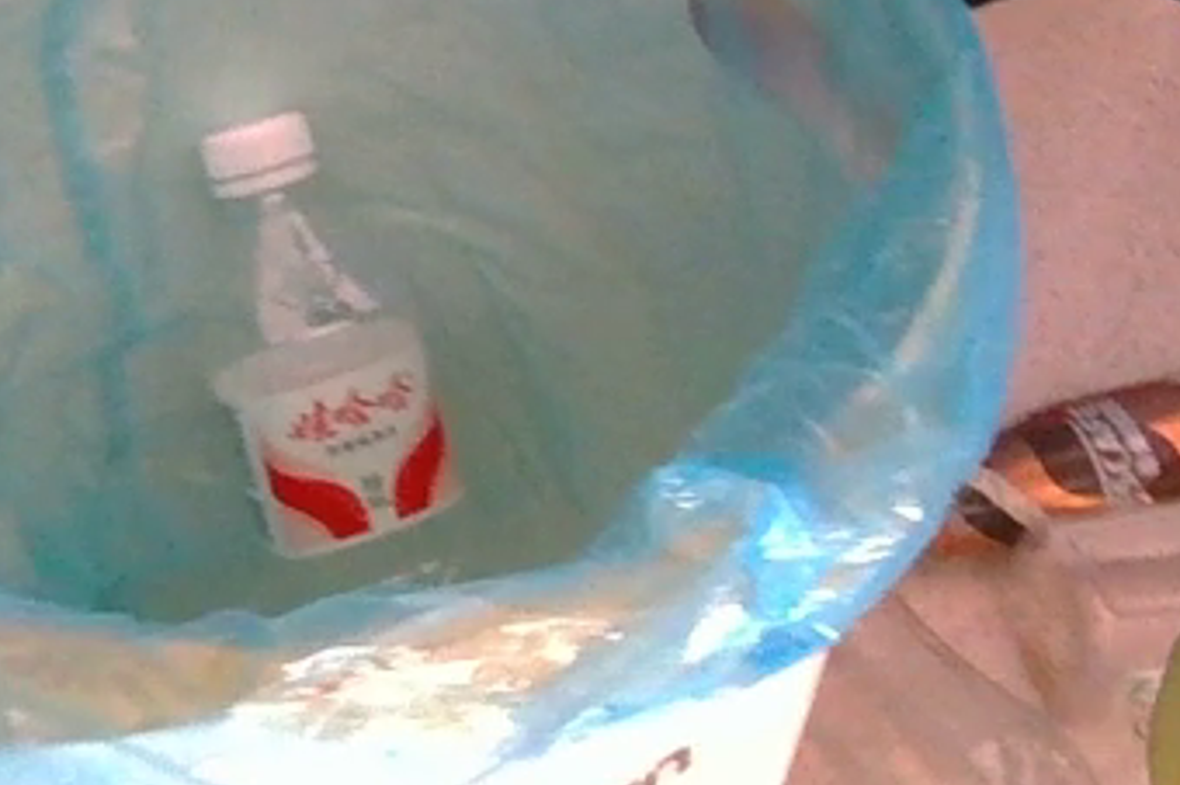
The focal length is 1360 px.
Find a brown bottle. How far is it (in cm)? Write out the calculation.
Location: (1122, 439)
Edge pixels: (1095, 395), (1118, 508)
Size in the image = sqrt((1118 - 1095)**2 + (508 - 395)**2) = 115 px
Physical size ~ 4.2 cm
Depth = focal length * physical size / size in the image = 1360 * 4.2 / 115 = 49.7 cm
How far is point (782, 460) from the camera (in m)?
0.172
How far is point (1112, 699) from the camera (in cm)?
44.4
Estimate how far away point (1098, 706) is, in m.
0.449
